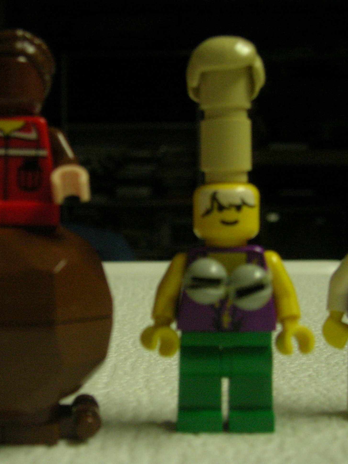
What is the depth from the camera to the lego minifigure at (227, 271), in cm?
9.9
